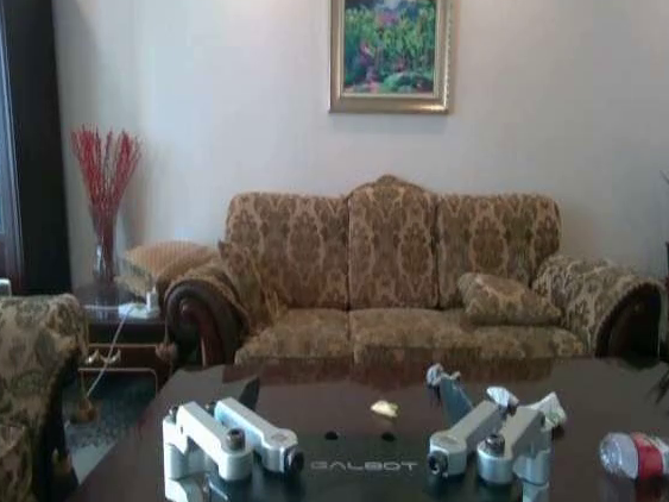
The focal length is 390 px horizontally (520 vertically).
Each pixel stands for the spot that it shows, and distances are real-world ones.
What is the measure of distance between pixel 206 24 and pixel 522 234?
226.6cm

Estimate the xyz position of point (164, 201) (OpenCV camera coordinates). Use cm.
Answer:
(-116.9, -25.5, 264.0)

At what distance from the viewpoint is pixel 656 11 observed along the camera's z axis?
8.501 feet

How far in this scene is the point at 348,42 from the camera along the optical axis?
8.430 ft

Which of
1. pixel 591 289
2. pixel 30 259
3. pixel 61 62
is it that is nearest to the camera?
pixel 591 289

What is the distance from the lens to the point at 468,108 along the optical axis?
262.7 centimetres

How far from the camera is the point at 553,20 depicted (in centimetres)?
259.3

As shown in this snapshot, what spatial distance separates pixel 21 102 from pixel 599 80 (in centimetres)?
365.4

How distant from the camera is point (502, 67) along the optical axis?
2.611m

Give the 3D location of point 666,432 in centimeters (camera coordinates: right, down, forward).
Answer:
(81.2, 33.4, 94.2)

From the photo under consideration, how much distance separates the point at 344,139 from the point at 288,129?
382 mm

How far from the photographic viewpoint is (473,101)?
103.32 inches

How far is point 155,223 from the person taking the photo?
104.22 inches

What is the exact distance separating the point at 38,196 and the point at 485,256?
2763 mm

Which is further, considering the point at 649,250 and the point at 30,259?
the point at 649,250

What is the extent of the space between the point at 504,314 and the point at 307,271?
1098mm

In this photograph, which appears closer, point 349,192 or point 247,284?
point 247,284

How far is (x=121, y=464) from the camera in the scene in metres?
0.825

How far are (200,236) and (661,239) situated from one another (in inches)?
125.48

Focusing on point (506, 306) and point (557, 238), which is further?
point (557, 238)

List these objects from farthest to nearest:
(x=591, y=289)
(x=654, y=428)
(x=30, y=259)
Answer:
(x=30, y=259), (x=591, y=289), (x=654, y=428)

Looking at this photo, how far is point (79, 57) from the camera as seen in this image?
257.7cm

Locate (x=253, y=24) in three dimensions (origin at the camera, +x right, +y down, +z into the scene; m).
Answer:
(-0.540, -1.130, 2.576)
